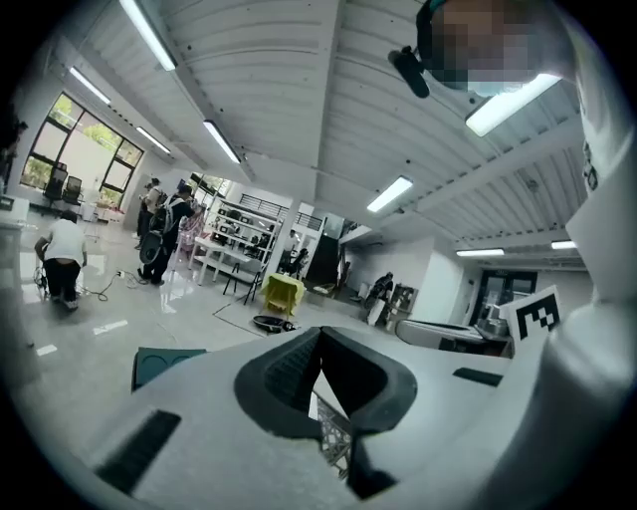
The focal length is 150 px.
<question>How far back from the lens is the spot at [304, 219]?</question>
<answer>5.75 meters</answer>
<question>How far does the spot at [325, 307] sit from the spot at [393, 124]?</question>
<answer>3.96 meters</answer>
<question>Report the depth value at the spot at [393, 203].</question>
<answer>2.94 meters</answer>
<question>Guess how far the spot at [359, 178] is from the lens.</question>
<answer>2.58 meters</answer>
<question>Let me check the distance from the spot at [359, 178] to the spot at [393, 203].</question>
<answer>0.97 meters</answer>
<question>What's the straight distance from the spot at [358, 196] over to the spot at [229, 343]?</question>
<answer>3.49 meters</answer>
